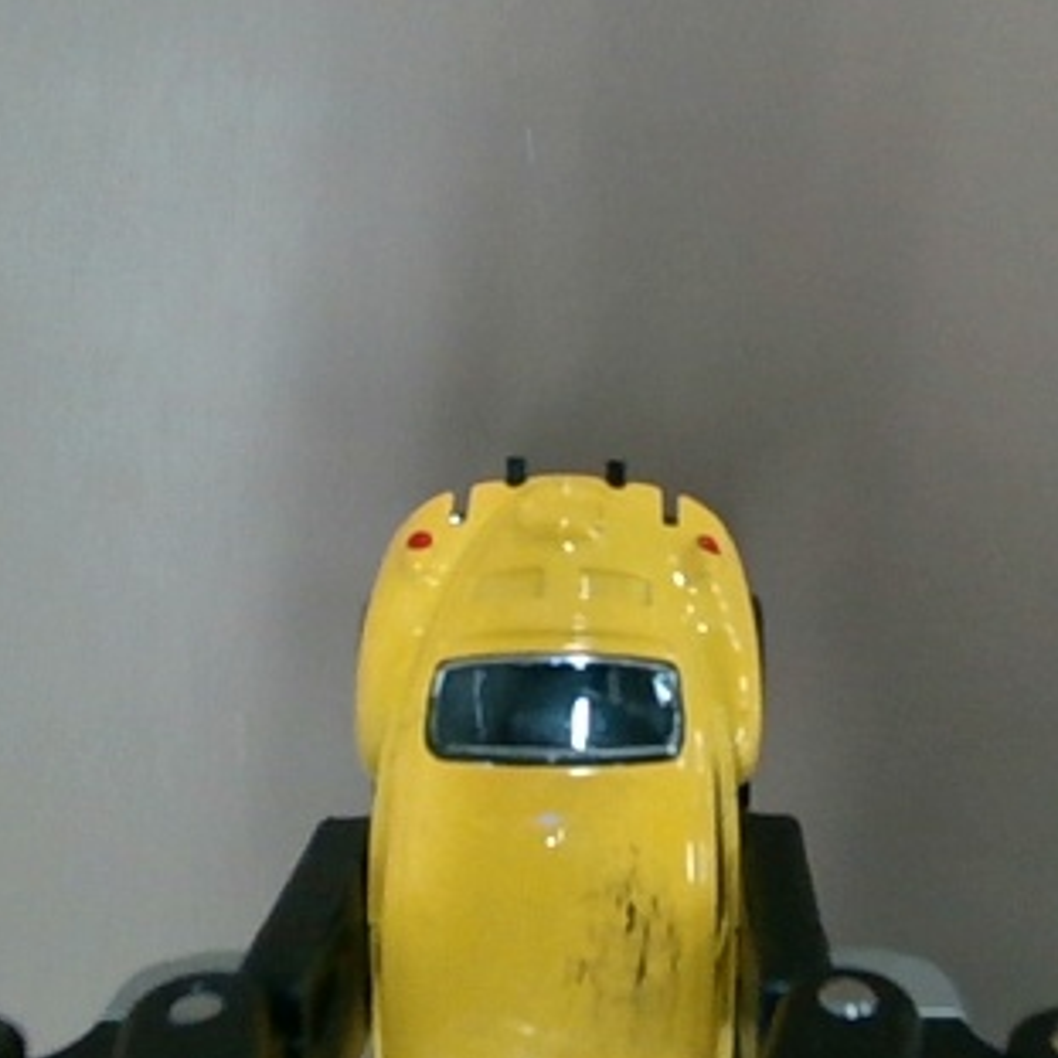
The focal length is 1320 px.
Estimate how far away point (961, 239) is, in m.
0.291
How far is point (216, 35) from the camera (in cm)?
25.9
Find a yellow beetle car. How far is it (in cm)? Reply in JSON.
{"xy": [563, 648], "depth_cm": 14.3}
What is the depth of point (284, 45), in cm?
26.2
